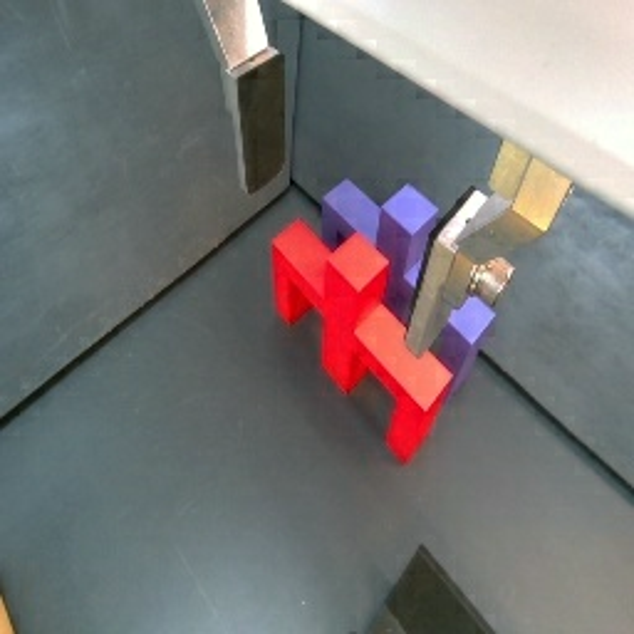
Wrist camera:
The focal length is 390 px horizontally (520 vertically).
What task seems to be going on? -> Picking up or placing blocks
Find the distance between the dark floor located at (149, 471) and the camera. Measure in millimeters. -> 296 mm.
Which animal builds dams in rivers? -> The beaver
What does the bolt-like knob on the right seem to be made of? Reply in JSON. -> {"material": "metal"}
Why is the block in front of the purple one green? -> It's red, not green.
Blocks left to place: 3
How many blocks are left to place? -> 3 blocks
